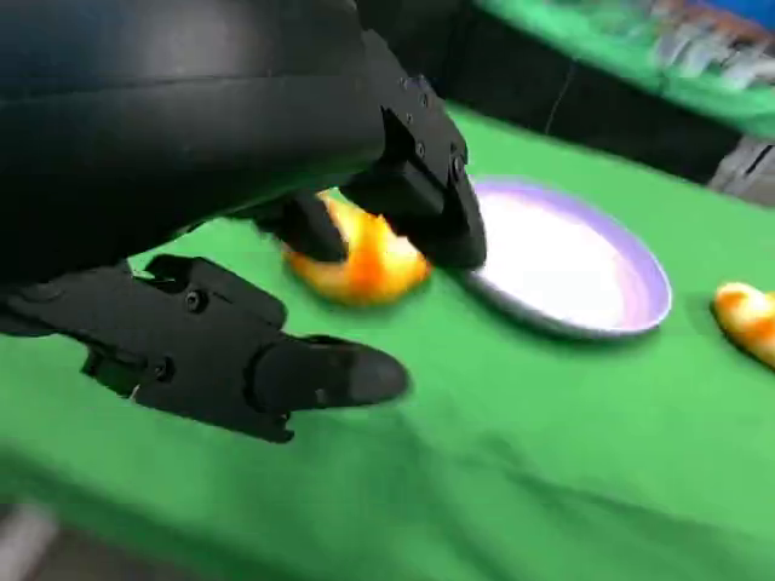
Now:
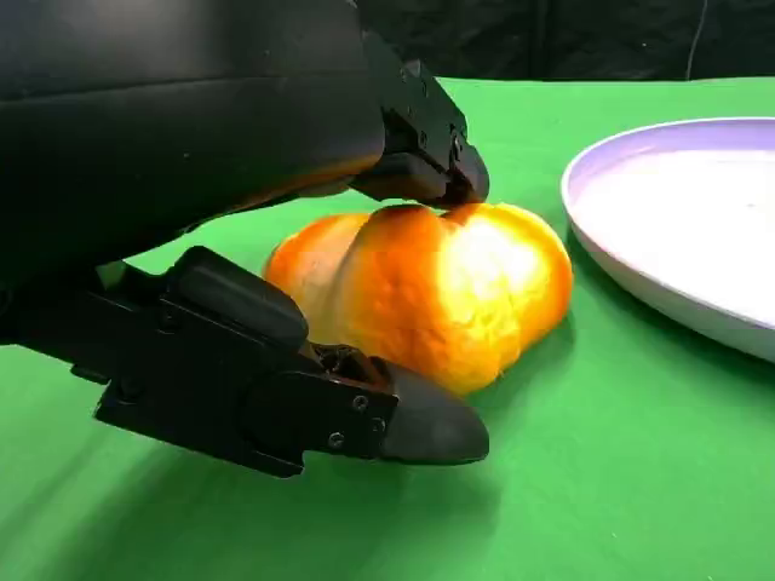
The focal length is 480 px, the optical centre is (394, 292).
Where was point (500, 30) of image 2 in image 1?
[428, 35]
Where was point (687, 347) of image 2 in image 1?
[481, 301]
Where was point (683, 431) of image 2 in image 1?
[468, 332]
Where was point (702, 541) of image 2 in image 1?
[462, 366]
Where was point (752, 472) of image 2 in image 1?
[487, 348]
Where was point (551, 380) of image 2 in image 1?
[420, 305]
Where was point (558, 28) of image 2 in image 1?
[473, 49]
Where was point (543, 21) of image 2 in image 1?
[462, 39]
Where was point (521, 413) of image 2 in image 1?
[405, 316]
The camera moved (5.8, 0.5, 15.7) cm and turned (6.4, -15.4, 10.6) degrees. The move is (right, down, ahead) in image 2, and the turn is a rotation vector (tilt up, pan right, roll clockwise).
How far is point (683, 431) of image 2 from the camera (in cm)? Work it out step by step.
Same point in image 1: (468, 332)
Lens distortion: small
With the camera's turn undone = (468, 332) rotated by (-6.4, 15.4, -10.6) degrees = (623, 364)
Disparity in y = 364 - 431 = -67 px
Pixels from centre = 364 - 292 = 72 px
Depth = (focal length * move down - pixels from centre * move ahead) / disparity = (480 * 0.5 - 72 * 15.7) / (-67) = (240 - 1130.4) / (-67) = -890.4 / (-67) = 13.3 cm
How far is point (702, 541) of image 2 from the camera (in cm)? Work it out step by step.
Same point in image 1: (462, 366)
Lens distortion: small
With the camera's turn undone = (462, 366) rotated by (-6.4, 15.4, -10.6) degrees = (625, 403)
Disparity in y = 403 - 541 = -138 px
Pixels from centre = 403 - 292 = 111 px
Depth = (focal length * move down - pixels from centre * move ahead) / disparity = (480 * 0.5 - 111 * 15.7) / (-138) = (240 - 1742.7) / (-138) = -1502.7 / (-138) = 10.9 cm
